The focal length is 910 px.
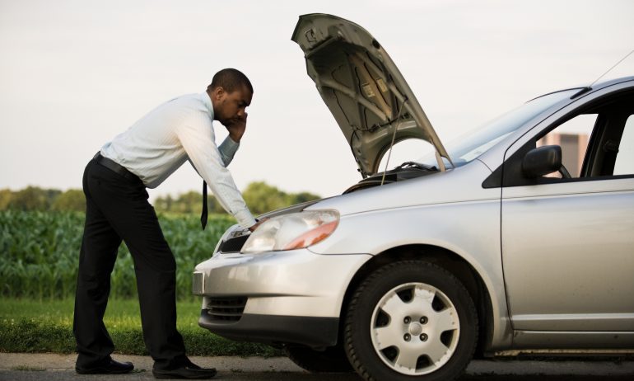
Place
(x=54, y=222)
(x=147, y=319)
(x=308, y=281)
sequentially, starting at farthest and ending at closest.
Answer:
(x=54, y=222) → (x=147, y=319) → (x=308, y=281)

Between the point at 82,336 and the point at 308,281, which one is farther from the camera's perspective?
the point at 82,336

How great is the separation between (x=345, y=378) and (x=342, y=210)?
5.37 ft

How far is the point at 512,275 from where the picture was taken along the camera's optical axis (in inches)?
202

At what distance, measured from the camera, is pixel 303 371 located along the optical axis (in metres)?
6.57

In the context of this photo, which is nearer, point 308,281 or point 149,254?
point 308,281

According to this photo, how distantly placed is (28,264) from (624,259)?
13.0 m

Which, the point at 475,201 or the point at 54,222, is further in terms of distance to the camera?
the point at 54,222

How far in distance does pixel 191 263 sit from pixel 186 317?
585 cm

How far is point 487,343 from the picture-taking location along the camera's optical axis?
5230 millimetres

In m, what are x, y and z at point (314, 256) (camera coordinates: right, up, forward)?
(-0.02, -0.36, 5.02)

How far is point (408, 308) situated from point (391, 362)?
31cm

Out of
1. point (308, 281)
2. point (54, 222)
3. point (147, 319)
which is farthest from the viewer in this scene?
point (54, 222)

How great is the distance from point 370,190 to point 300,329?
34.9 inches

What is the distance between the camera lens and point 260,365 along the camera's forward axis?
6.70 m

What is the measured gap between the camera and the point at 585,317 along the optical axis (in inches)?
205

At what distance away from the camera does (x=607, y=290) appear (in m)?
5.18

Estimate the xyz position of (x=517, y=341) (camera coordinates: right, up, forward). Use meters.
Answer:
(1.14, -0.86, 5.20)

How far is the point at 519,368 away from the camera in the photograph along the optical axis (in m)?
6.79

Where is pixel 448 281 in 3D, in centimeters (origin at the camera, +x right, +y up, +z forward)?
(73, -51, 507)

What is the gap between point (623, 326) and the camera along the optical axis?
17.1 feet

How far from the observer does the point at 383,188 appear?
5.23m

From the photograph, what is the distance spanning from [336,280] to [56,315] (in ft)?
20.4
